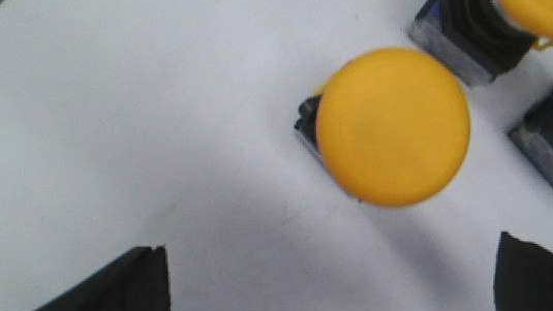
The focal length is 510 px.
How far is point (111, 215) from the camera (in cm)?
18.6
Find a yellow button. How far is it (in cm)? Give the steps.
Position in the image: (394, 122)
Endpoints: (393, 49), (393, 206)
Span in pixels = 206 − 49 = 157 px
Physical span ≈ 3.8 cm
Depth = focal length × physical span ÷ span in pixels = 510 × 3.8 ÷ 157 = 12.3 cm
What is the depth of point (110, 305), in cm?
8.5
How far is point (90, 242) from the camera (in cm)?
18.5
